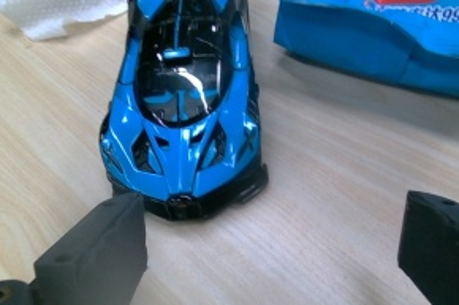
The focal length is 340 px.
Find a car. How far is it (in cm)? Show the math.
Location: (182, 101)
Edge pixels: (110, 109), (258, 109)
Span in pixels = 258 - 110 = 148 px
Physical span ≈ 6.4 cm
Depth = focal length * physical span / span in pixels = 340 * 6.4 / 148 = 14.7 cm
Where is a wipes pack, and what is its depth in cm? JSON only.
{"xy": [421, 43], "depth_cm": 13.6}
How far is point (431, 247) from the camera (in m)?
0.082
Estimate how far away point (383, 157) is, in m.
0.152
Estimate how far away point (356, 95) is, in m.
0.173
